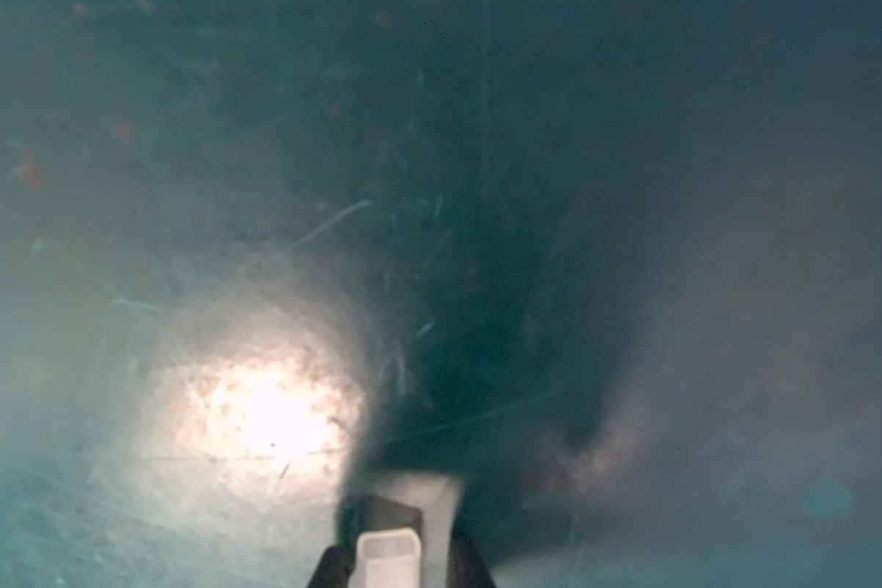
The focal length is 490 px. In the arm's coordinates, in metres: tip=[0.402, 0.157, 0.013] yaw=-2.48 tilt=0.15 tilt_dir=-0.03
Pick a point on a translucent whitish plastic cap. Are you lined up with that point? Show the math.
Translucent whitish plastic cap: pixel (389, 550)
Spot straight below the gripper: (390, 582)
Offset right in the image ≈ 0.000 m
Offset up in the image ≈ 0.010 m
Image right, in the arm's axes = (cos(yaw), sin(yaw)) = (cos(-2.48), sin(-2.48)) = (-0.789, -0.614)
Image up, in the arm's axes = (-sin(yaw), cos(yaw)) = (0.614, -0.789)
Move = offset right × image right + offset up × image up = 0.000 × (-0.789, -0.614) + 0.010 × (0.614, -0.789) = (0.006, -0.008) m
Target = tip + move = (0.402, 0.157) + (0.006, -0.008) = (0.408, 0.149) m
Length of the move = √(0.006² + (-0.008)²) = 0.010 m
Lined up (within 0.02 m)? 0.010 < 0.02, so yes
